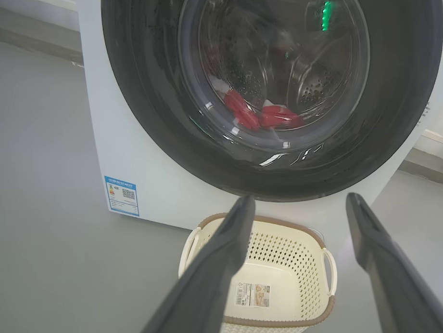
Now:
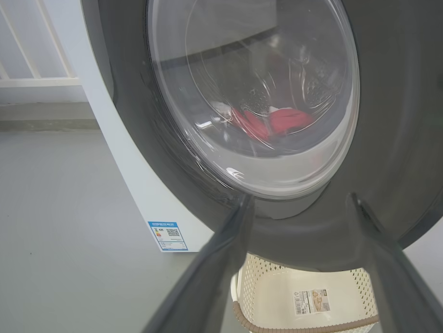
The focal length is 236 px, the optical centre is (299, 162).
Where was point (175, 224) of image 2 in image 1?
[133, 187]
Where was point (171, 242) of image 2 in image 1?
[123, 204]
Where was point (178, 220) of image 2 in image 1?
[138, 184]
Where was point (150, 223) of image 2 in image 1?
[106, 178]
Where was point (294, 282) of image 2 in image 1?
[240, 272]
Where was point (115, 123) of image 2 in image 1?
[105, 66]
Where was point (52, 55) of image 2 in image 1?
out of view
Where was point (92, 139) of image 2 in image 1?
[59, 71]
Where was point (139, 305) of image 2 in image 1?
[71, 260]
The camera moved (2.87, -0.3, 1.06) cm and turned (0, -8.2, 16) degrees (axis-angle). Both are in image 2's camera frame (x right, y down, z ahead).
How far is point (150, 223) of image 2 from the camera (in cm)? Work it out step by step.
Match in image 1: (106, 178)
Lens distortion: too large to triangulate
Estimated depth ≈ 53.2 cm
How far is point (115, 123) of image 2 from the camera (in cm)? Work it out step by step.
Match in image 1: (105, 66)
Lens distortion: too large to triangulate
Estimated depth ≈ 38.9 cm
